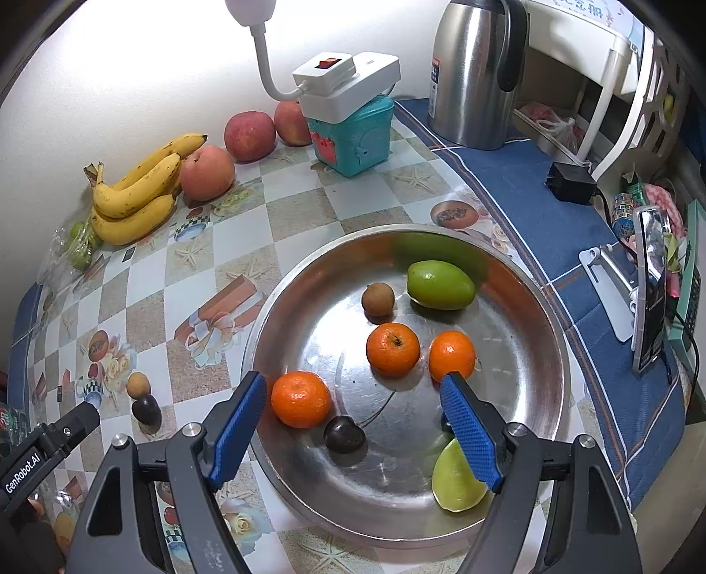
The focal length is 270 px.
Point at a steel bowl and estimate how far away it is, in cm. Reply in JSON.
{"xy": [371, 495], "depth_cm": 15.6}
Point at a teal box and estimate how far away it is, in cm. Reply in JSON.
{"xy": [351, 146], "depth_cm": 24.8}
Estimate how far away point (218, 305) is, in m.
0.231
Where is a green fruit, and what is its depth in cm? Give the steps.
Position in the image: (435, 284)
Edge pixels: (441, 261), (441, 309)
Apparent size = 309 - 261 = 48 px
Real size ≈ 3.6 cm
Distance from the camera = focal length · real size / apparent size = 270 · 3.6 / 48 = 20.2 cm
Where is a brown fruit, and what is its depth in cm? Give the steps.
Position in the image: (378, 297)
Edge pixels: (377, 282), (377, 316)
Apparent size = 316 - 282 = 34 px
Real size ≈ 2.6 cm
Distance from the camera = focal length · real size / apparent size = 270 · 2.6 / 34 = 20.6 cm
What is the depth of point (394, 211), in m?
0.260
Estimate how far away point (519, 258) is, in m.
0.227
